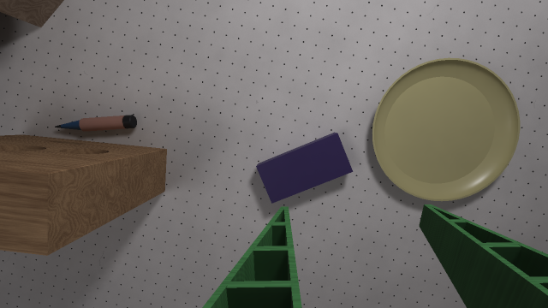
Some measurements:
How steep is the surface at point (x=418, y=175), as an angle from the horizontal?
1 degree.
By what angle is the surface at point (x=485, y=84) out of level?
30 degrees.
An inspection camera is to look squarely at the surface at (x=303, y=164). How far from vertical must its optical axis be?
0 degrees.
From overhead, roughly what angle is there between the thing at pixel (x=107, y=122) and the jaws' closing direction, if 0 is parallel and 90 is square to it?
3 degrees.
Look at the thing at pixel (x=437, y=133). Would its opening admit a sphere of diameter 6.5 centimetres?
Yes.
